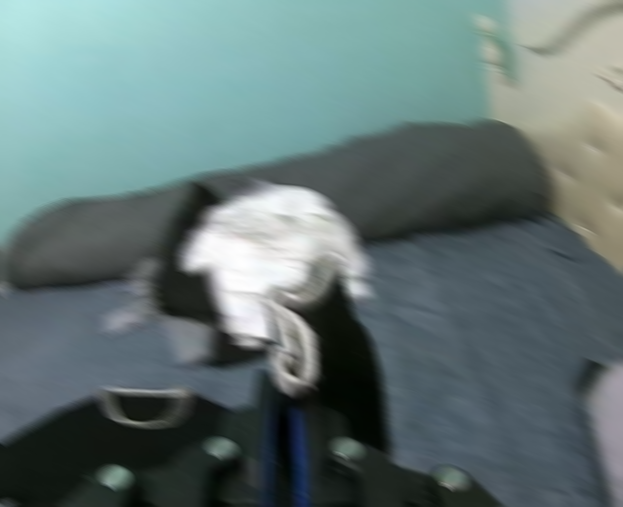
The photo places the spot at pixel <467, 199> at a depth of 760 mm.
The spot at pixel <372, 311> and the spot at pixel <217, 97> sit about 836 mm from each other.
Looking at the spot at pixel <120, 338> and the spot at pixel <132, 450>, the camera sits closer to the spot at pixel <132, 450>.
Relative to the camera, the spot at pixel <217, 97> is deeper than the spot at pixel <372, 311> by 367 mm.
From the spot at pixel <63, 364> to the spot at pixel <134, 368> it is 220 mm.
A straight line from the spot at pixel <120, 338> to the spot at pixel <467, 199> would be 871 mm long.
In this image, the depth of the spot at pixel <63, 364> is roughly 596 mm.
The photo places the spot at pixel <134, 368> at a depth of 576 mm.
